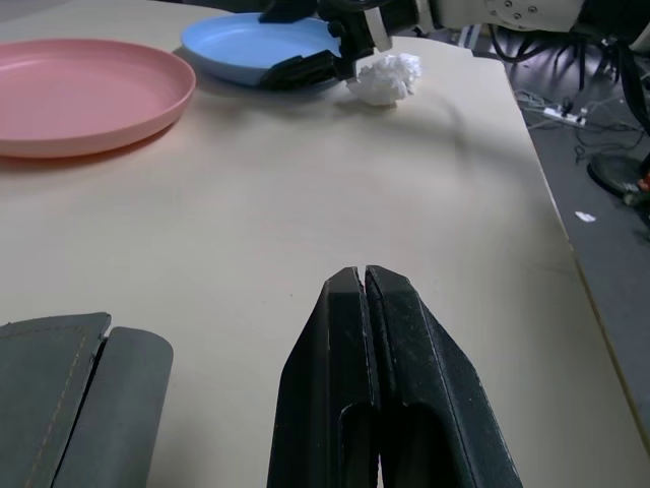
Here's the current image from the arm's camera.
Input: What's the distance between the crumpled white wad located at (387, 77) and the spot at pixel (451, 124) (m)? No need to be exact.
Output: 0.08 m
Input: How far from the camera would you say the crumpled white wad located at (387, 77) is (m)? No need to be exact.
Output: 0.39 m
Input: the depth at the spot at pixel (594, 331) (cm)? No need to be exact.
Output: 22 cm
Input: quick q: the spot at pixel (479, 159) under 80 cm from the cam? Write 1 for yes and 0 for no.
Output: 1
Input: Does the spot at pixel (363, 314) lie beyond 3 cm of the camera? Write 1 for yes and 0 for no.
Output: 1
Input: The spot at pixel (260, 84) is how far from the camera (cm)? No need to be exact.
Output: 38 cm
